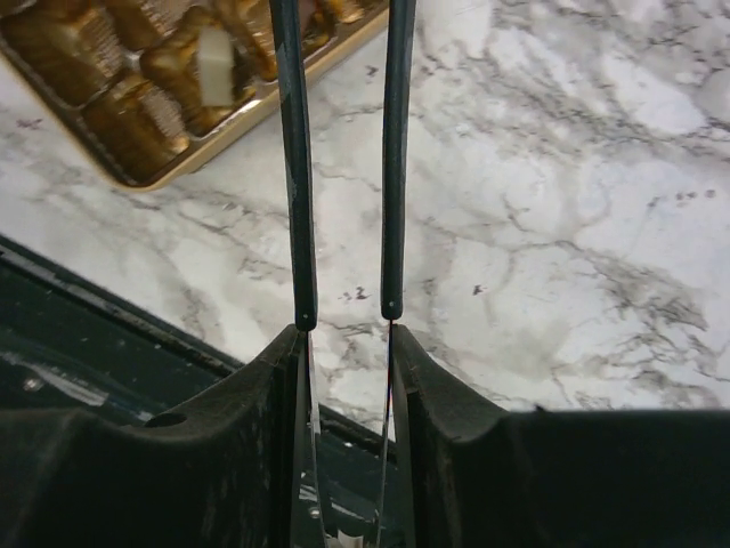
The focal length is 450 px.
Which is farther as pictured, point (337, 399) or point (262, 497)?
point (337, 399)

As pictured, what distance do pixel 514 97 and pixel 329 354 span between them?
0.20 meters

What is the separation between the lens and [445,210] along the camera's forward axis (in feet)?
0.92

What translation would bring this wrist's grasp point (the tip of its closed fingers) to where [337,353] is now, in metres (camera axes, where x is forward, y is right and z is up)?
(0.172, -0.017, -0.035)

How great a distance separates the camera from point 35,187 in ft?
0.89

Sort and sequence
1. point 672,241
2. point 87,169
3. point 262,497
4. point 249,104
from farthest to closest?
point 672,241, point 87,169, point 249,104, point 262,497

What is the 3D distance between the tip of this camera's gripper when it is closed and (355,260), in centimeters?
14.8

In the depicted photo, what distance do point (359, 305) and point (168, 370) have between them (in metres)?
0.15

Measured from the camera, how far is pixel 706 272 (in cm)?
30.1

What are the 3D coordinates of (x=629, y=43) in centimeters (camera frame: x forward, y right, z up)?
(24.6, 14.5, 13.0)

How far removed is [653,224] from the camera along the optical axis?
0.941 feet

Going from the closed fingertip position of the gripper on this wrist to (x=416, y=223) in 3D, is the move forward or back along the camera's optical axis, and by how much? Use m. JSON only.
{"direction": "forward", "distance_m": 0.135}

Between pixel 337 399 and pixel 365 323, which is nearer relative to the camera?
pixel 365 323

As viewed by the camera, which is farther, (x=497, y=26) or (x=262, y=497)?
(x=497, y=26)

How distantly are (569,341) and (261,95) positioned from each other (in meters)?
0.26

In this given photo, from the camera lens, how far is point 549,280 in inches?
11.87

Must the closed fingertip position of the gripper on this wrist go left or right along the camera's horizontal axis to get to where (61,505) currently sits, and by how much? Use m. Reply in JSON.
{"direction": "left", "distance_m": 0.019}

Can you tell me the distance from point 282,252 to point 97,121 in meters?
0.12

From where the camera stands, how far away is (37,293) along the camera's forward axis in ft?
0.98

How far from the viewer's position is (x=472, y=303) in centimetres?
30.7

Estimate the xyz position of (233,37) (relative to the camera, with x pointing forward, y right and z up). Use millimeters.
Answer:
(203, -62, 110)

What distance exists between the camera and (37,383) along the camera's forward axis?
323 mm

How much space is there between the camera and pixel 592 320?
314mm

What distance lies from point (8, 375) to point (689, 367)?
19.73 inches

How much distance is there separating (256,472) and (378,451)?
29.9 cm

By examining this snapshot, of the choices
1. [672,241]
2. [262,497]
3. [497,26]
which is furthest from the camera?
[672,241]

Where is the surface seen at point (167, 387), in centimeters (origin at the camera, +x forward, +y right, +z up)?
(32.9, -14.9, -8.2)
